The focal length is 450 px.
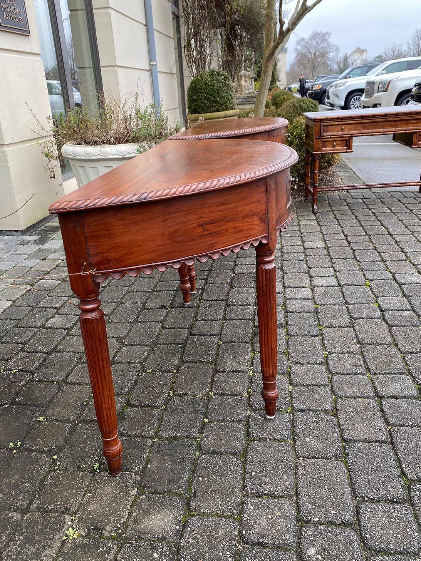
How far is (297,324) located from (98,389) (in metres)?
1.49

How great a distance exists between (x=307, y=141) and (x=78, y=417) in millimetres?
4355

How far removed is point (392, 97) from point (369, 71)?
22.8ft

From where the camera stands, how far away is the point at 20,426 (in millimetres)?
1981

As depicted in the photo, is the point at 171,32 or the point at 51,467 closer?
the point at 51,467

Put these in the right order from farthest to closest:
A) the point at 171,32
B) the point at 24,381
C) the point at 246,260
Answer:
the point at 171,32 → the point at 246,260 → the point at 24,381

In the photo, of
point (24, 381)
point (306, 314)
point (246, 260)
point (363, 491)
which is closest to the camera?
point (363, 491)

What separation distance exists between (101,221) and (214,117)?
5829 millimetres

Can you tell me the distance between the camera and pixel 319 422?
192cm

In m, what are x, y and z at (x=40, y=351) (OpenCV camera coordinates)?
(-0.96, 0.40, 2.56)

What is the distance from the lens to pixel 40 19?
17.1ft

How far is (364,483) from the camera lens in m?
1.61

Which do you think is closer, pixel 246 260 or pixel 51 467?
pixel 51 467

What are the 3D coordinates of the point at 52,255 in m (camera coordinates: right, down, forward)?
(-1.40, -0.22, 4.01)

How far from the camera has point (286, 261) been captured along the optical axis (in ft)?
12.2

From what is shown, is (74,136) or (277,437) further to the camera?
(74,136)

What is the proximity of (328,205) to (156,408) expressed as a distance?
12.9 feet

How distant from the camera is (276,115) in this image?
10029mm

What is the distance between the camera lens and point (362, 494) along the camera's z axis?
1.57m

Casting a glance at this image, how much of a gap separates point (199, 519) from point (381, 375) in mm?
1170

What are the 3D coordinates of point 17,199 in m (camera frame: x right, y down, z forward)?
(-1.90, -0.80, 4.43)

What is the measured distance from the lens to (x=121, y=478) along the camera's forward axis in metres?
1.69

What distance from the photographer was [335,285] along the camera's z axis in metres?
3.24
